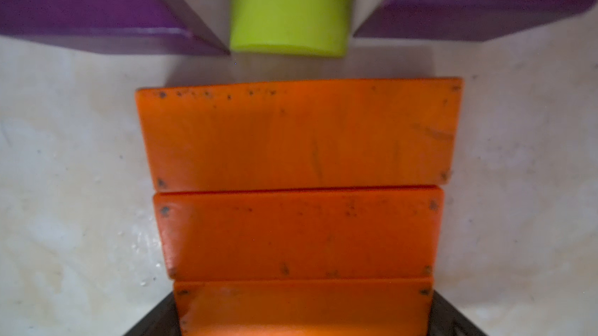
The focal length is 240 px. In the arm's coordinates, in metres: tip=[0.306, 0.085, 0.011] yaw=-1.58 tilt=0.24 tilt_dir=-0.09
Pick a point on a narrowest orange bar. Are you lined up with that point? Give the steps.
Narrowest orange bar: pixel (301, 313)
Going straight down, the gripper lands at: (297, 304)
Gap right in the image ≈ 0.001 m
Gap up in the image ≈ 0.006 m (measured parallel to the ground, though from here the point appears below the landing spot)
Image right, in the arm's axes = (cos(yaw), sin(yaw)) = (cos(-1.58), sin(-1.58)) = (-0.009, -1.000)
Image up, in the arm's axes = (-sin(yaw), cos(yaw)) = (1.000, -0.009)
Move = gap right × image right + gap up × image up = 0.001 × (-0.009, -1.000) + 0.006 × (1.000, -0.009) = (0.006, -0.001) m
Goal = tip + move = (0.306, 0.085) + (0.006, -0.001) = (0.312, 0.084) m
Distance to move = √(0.006² + (-0.001)²) = 0.006 m
Lined up (within 0.02 m)? 0.006 < 0.02, so yes
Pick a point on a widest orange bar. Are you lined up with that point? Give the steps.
Widest orange bar: pixel (297, 135)
Going straight down, the gripper lands at: (297, 304)
Gap right in the image ≈ -0.001 m
Gap up in the image ≈ 0.064 m
Image right, in the arm's axes = (cos(yaw), sin(yaw)) = (cos(-1.58), sin(-1.58)) = (-0.009, -1.000)
Image up, in the arm's axes = (-sin(yaw), cos(yaw)) = (1.000, -0.009)
Move = gap right × image right + gap up × image up = -0.001 × (-0.009, -1.000) + 0.064 × (1.000, -0.009) = (0.064, 0.000) m
Goal = tip + move = (0.306, 0.085) + (0.064, 0.000) = (0.370, 0.085) m
Distance to move = √(0.064² + 0.000²) = 0.064 m
Lined up (within 0.02 m)? 0.064 ≥ 0.02, so no
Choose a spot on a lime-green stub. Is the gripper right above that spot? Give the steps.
Lime-green stub: pixel (288, 6)
Going straight down, the gripper lands at: (297, 304)
Gap right in the image ≈ -0.003 m
Gap up in the image ≈ 0.094 m
Image right, in the arm's axes = (cos(yaw), sin(yaw)) = (cos(-1.58), sin(-1.58)) = (-0.009, -1.000)
Image up, in the arm's axes = (-sin(yaw), cos(yaw)) = (1.000, -0.009)
Move = gap right × image right + gap up × image up = -0.003 × (-0.009, -1.000) + 0.094 × (1.000, -0.009) = (0.094, 0.002) m
Goal = tip + move = (0.306, 0.085) + (0.094, 0.002) = (0.400, 0.087) m
Distance to move = √(0.094² + 0.002²) = 0.094 m
Lined up (within 0.02 m)? 0.094 ≥ 0.02, so no
